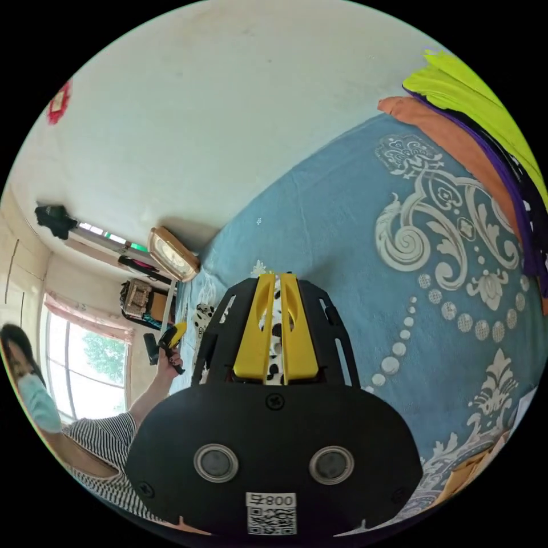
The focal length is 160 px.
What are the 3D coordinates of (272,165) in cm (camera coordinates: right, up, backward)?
(-1.2, 34.5, -41.8)

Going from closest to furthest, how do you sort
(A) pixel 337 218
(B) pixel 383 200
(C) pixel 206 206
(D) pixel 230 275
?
(B) pixel 383 200 < (A) pixel 337 218 < (D) pixel 230 275 < (C) pixel 206 206

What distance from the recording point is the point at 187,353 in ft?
2.212

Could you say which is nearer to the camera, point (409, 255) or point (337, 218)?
point (409, 255)

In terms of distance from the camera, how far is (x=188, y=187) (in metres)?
0.505

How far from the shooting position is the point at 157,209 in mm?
611

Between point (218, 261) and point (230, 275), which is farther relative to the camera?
point (218, 261)

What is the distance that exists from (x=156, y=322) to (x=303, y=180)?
8.896ft

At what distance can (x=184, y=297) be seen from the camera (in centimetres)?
99.2

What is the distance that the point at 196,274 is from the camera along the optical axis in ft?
2.829

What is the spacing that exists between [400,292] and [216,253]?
681mm

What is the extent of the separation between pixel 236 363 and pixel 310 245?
0.255 m

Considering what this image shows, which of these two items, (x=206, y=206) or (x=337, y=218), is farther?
(x=206, y=206)

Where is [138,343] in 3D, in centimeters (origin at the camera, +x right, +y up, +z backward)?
(-260.7, -123.2, -218.8)

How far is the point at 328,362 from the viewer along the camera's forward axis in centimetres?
6.2

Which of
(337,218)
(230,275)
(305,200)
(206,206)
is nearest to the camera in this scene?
(337,218)

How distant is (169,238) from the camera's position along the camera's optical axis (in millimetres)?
729

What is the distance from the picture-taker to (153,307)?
199.2 centimetres

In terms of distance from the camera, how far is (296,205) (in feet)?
1.123

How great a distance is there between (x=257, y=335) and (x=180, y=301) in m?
1.215

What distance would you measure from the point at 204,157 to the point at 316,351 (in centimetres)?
58.1

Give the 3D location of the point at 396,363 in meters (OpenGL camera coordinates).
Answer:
(0.135, -0.095, -0.134)

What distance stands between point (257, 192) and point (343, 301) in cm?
48.9
